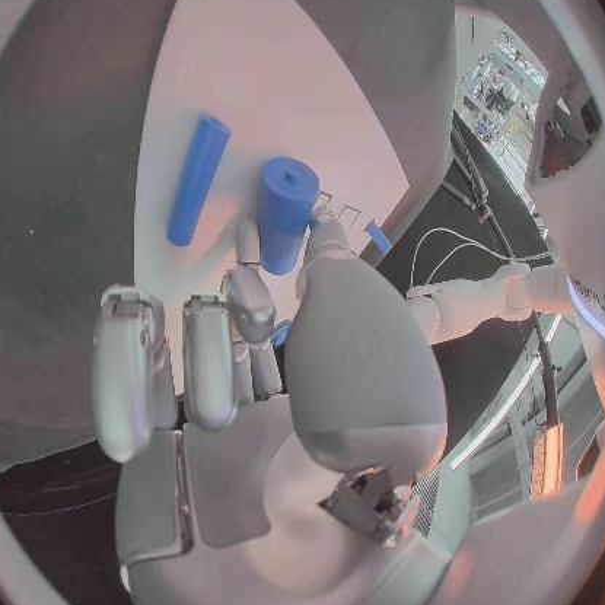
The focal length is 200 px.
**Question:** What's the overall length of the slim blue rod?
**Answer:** approximately 5.6 centimeters

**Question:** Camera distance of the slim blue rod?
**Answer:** approximately 8.1 centimeters

